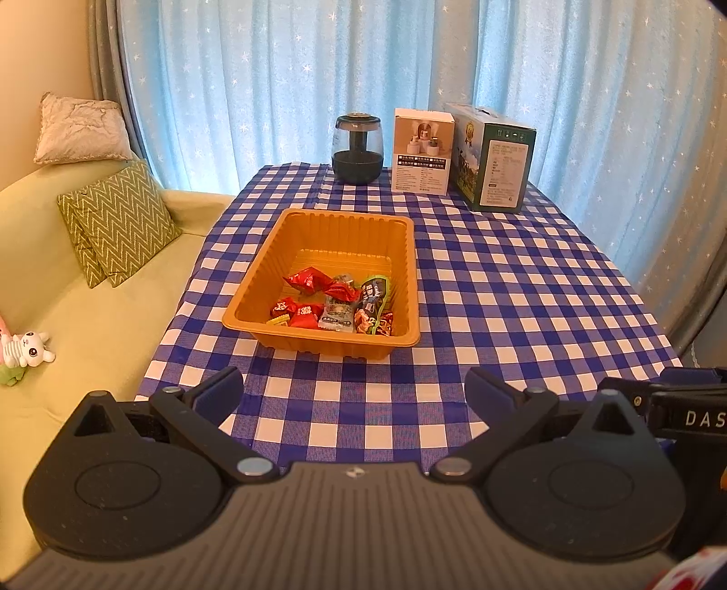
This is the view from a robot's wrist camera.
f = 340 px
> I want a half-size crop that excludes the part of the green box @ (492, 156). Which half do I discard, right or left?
Right
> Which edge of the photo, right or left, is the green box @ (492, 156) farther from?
Left
